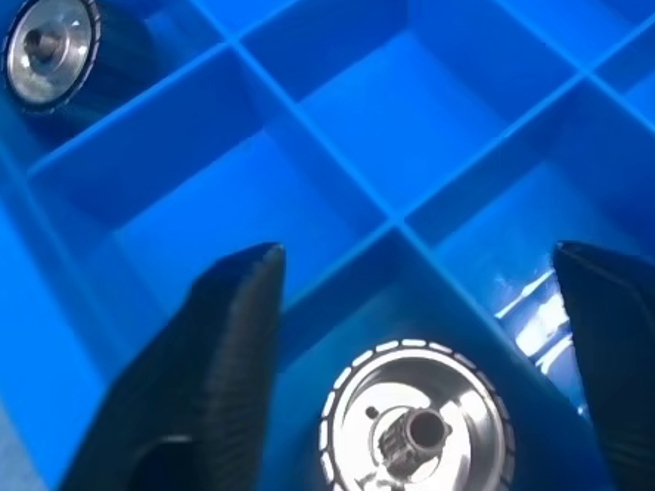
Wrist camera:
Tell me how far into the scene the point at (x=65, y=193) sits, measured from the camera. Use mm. 132 mm
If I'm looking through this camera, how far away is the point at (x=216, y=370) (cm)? 6.8 cm
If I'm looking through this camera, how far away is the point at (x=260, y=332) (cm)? 9.0 cm
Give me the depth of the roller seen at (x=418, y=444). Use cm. 9.9 cm
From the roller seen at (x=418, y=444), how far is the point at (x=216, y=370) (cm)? 4.5 cm
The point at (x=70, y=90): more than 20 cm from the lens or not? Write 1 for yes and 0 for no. 0
